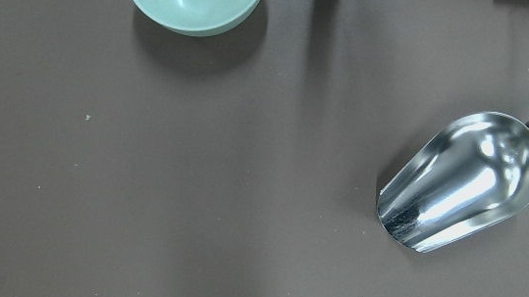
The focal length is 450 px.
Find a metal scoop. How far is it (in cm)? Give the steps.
Pixel: (477, 173)
Endpoints: (470, 116), (513, 214)
Size in pixels = sqrt((513 - 470)^2 + (214 - 116)^2) = 107 px
Actual size: about 9.5 cm
Distance from the camera = focal length * actual size / size in pixels = 450 * 9.5 / 107 = 40.0 cm
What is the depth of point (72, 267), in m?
0.445
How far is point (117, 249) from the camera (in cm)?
44.5
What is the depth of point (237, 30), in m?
0.456
